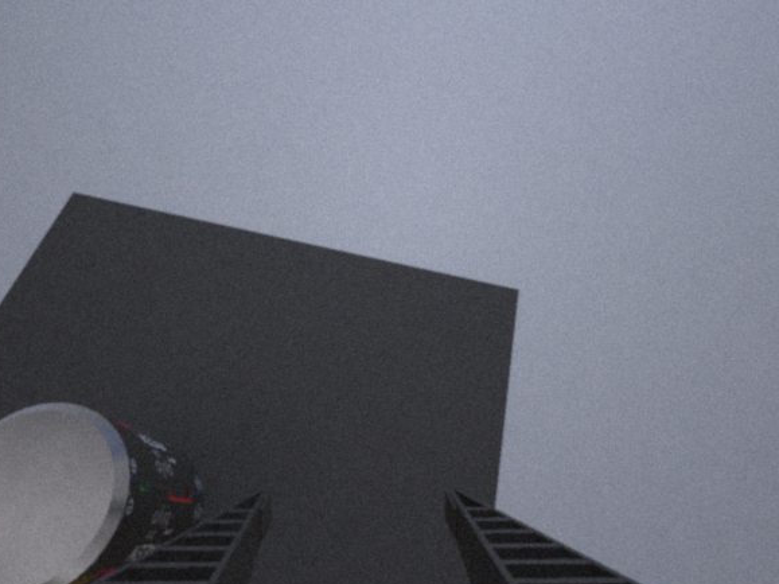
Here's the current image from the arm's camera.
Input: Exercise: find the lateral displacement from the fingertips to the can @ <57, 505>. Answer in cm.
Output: Roughly 11.4 cm left.
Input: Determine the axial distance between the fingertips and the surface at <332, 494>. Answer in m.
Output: Around 0.108 m forward.
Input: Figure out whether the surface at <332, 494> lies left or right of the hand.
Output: Left for the surface at <332, 494>.
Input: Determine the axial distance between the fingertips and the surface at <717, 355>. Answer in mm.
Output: Approximately 157 mm.
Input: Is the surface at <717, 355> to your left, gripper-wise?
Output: No.
